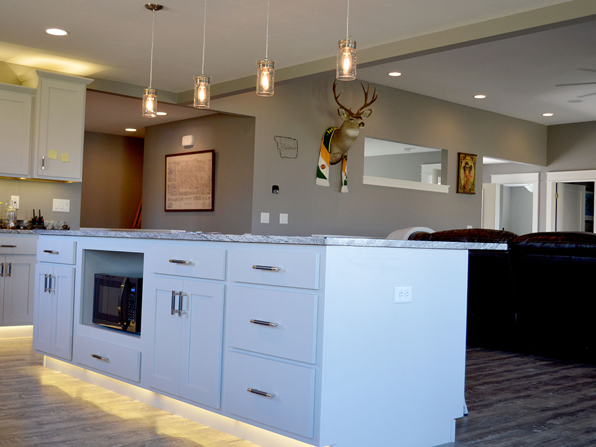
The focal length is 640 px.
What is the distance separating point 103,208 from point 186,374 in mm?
7690

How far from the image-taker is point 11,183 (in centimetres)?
593

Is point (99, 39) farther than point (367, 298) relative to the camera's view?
Yes

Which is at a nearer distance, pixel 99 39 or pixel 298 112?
pixel 99 39

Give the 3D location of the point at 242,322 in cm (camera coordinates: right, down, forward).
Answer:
(-23, 40, 261)

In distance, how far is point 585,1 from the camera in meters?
3.82

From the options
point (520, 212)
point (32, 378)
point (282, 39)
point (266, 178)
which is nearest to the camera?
point (32, 378)

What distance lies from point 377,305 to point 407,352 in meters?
0.27

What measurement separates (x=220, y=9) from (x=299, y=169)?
113 inches

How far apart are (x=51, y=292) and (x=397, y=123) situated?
505cm

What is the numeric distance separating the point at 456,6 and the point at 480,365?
95.5 inches

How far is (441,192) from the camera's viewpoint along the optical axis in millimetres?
8486

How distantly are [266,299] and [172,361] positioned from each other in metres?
0.74

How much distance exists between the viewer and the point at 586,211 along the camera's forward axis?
10.5 meters

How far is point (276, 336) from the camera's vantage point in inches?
96.3

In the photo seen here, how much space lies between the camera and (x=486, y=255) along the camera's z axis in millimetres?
4825

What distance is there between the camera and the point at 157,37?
4878 millimetres

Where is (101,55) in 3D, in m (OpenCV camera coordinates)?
(-1.68, -1.44, 5.47)

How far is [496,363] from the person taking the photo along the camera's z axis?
15.0 feet

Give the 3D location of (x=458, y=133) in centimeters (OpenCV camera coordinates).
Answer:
(219, -123, 870)

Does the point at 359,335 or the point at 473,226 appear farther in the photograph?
the point at 473,226

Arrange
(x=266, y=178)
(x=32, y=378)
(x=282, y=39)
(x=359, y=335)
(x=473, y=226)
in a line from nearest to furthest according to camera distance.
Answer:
(x=359, y=335) → (x=32, y=378) → (x=282, y=39) → (x=266, y=178) → (x=473, y=226)

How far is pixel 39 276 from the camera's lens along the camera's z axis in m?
4.08
